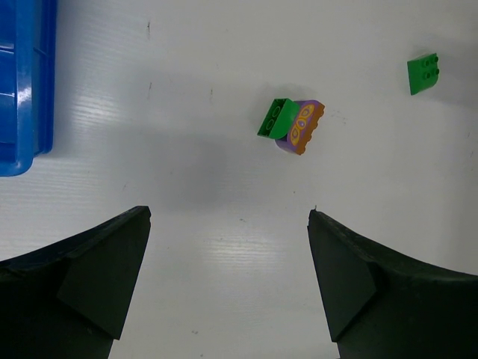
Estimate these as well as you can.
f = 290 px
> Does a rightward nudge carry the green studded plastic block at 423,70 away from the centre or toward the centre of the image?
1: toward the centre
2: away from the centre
2: away from the centre
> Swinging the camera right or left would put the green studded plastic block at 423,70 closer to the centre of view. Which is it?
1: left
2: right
2: right
